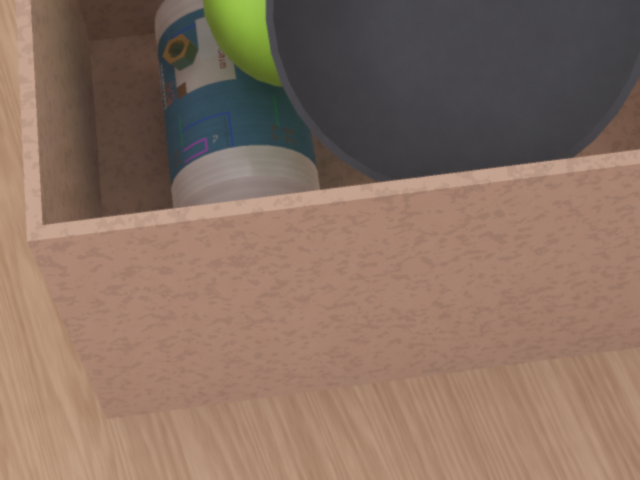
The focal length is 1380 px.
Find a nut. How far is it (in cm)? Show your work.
Pixel: (182, 48)
Edge pixels: (170, 63), (190, 41)
Size in the image = √((190 − 170)² + (63 − 41)²) = 30 px
True size ≈ 1.3 cm
Distance from the camera = focal length × true size ÷ size in the image = 1380 × 1.3 ÷ 30 = 59.8 cm
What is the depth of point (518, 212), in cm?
46.8
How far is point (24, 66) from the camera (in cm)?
46.8
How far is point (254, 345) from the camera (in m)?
0.540
